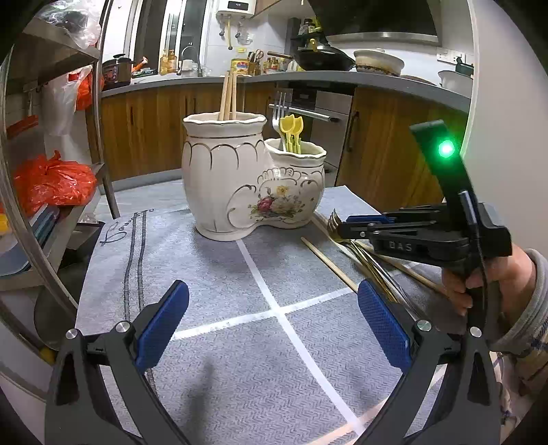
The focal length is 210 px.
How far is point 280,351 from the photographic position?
0.456 feet

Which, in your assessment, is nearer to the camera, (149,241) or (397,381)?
(397,381)

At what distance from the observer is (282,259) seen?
8.81 inches

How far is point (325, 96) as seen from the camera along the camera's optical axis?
2.307ft

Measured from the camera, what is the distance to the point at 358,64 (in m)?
0.69

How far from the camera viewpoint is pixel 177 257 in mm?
207

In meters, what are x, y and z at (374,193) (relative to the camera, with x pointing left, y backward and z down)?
(-0.338, -0.622, -0.101)

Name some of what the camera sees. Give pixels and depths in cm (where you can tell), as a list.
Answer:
- cream twin-jar ceramic holder [223, 177]: 18.5 cm
- mat [274, 308]: 17.2 cm
- gold fork [337, 224]

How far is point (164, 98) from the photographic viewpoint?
1123 mm

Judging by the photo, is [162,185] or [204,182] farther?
[162,185]

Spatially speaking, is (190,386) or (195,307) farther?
(195,307)

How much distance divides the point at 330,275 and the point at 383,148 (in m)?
0.53

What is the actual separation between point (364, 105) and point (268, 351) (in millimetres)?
715

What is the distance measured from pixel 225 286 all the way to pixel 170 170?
5.077 ft

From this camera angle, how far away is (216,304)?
0.17m

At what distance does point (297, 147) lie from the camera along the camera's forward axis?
0.875 feet

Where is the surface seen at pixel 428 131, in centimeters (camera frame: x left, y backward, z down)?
(-11.0, -10.5, -6.5)

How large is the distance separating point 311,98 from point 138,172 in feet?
4.31
